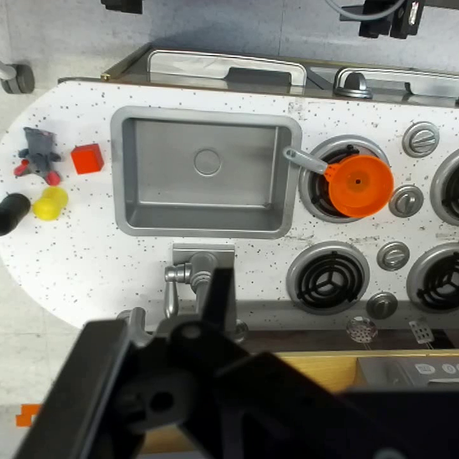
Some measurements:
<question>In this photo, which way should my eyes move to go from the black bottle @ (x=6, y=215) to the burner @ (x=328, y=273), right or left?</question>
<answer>Right.</answer>
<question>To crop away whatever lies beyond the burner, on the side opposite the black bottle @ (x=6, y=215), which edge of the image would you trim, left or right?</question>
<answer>Right.</answer>
